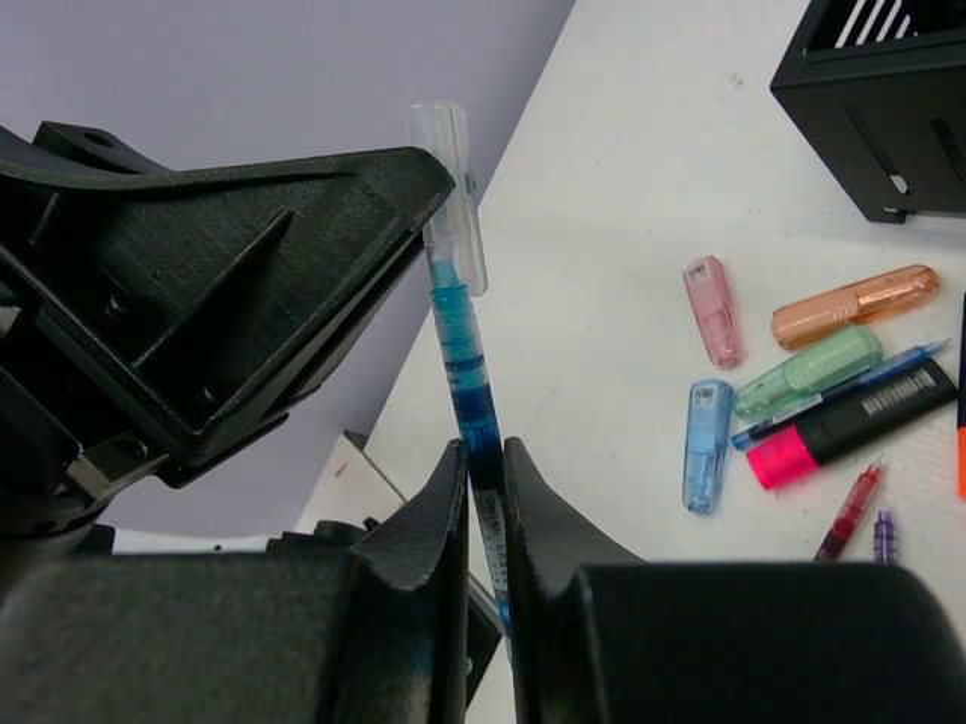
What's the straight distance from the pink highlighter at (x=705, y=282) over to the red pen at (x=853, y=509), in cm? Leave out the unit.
17.5
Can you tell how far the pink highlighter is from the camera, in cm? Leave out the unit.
40.8
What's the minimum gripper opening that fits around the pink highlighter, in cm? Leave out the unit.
2.4
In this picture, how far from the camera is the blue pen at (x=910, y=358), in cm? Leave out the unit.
30.2
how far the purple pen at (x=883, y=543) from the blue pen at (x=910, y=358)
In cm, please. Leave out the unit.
9.6
